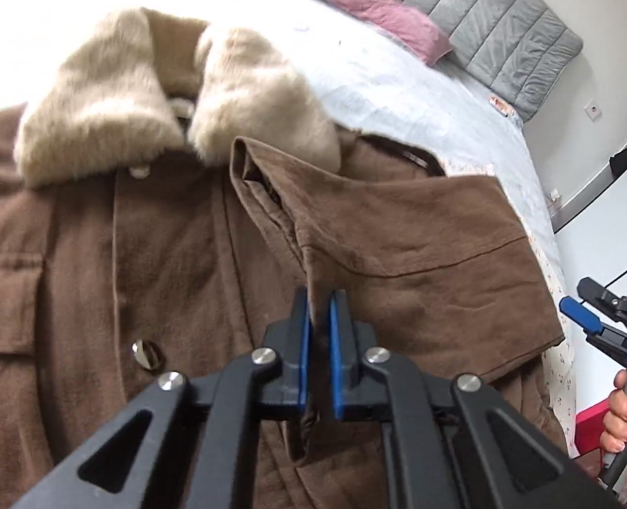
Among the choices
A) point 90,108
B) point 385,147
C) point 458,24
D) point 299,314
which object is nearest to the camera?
point 299,314

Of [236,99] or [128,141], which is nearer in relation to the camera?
[128,141]

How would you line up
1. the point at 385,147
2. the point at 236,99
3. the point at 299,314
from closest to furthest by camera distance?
1. the point at 299,314
2. the point at 236,99
3. the point at 385,147

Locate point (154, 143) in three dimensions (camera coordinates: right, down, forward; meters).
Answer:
(-0.095, -0.063, 0.150)

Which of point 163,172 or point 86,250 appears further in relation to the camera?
point 163,172

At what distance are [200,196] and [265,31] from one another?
17.04 inches

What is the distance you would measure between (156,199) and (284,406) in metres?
0.140

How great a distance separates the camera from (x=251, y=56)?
201 mm

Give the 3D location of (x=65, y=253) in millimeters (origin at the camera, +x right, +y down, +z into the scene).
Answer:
(-132, 3, 119)

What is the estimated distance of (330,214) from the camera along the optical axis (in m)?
0.185

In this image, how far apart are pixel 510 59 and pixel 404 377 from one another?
4.963 feet

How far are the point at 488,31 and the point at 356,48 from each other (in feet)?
3.012

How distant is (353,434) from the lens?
0.438ft

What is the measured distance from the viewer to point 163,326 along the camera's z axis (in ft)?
0.420

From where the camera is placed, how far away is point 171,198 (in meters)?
0.163

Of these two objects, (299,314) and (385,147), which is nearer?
(299,314)

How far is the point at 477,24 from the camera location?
887 mm

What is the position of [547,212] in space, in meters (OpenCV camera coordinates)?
(0.583, -0.088, 0.570)

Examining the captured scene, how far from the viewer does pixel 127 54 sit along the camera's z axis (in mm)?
153

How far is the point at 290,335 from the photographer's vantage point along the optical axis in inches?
3.72

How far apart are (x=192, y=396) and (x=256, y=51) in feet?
0.822

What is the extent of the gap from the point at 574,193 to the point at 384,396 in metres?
1.948

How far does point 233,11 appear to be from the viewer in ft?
1.395
